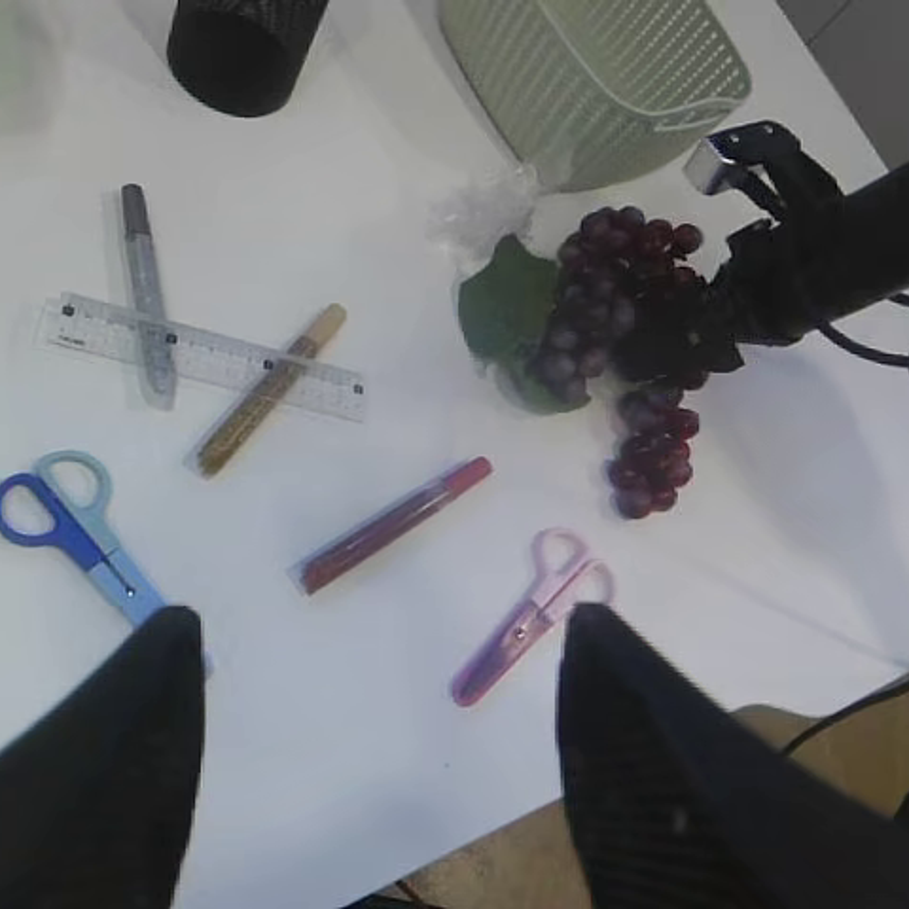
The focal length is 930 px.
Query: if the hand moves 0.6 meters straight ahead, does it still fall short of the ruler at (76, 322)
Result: no
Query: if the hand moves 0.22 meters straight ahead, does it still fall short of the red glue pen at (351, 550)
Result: yes
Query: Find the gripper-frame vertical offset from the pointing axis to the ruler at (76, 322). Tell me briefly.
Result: It's 44 millimeters down.
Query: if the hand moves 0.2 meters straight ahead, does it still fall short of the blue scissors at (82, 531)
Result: yes
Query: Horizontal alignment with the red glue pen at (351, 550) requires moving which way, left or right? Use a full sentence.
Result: To line up with the red glue pen at (351, 550), the gripper must shift left.
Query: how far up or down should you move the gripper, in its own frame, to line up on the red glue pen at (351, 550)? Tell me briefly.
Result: Go 148 millimeters down.
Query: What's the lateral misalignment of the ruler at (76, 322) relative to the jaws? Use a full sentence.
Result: With respect to the gripper tips, the lateral displacement of the ruler at (76, 322) is 144 millimeters left.
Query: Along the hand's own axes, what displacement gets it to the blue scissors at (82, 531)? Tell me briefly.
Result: Go 130 millimeters left, 120 millimeters down and 266 millimeters forward.
